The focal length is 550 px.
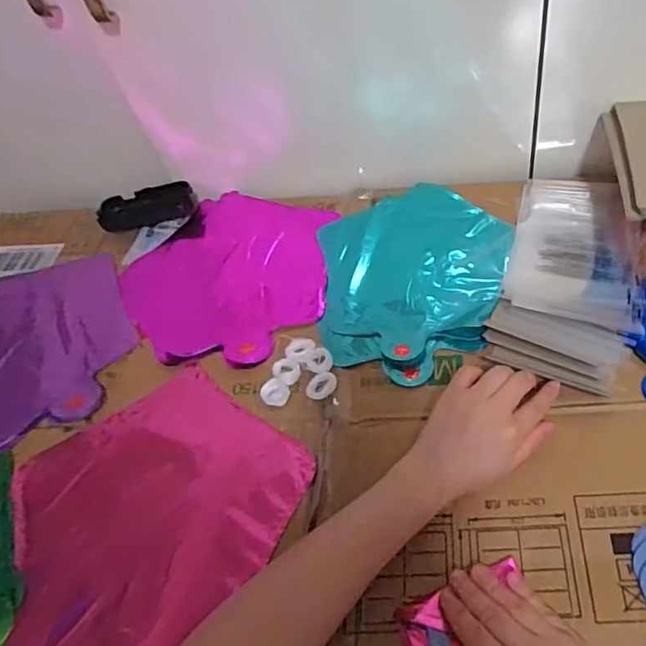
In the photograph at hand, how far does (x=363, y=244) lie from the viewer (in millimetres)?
641

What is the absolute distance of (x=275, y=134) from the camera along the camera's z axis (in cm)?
70.2

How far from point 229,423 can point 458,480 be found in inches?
8.64

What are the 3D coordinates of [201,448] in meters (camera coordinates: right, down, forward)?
(-0.099, 0.108, 0.519)

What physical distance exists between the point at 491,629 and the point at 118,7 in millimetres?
649

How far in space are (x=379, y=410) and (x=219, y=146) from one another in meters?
0.409

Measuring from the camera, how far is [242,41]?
0.622 m

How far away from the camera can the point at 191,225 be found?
0.742 meters

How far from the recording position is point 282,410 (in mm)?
527

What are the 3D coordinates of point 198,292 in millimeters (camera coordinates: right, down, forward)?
(-127, -35, 646)

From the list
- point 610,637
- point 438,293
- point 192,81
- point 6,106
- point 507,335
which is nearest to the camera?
point 610,637

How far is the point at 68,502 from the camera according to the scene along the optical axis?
1.706 feet

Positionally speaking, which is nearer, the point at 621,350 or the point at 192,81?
the point at 621,350

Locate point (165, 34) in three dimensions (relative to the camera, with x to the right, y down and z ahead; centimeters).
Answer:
(-15.7, -30.6, 61.9)

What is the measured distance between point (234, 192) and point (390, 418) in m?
0.401

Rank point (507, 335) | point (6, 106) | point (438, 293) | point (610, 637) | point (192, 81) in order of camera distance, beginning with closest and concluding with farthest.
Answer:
1. point (610, 637)
2. point (507, 335)
3. point (438, 293)
4. point (192, 81)
5. point (6, 106)

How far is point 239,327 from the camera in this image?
1.959ft

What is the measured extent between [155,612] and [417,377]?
0.273m

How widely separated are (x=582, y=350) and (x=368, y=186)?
36.8 cm

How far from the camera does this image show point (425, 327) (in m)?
0.541

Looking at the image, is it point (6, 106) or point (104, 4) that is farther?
point (6, 106)

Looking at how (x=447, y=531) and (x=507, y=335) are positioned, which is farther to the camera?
(x=507, y=335)

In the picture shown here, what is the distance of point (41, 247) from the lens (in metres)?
0.750
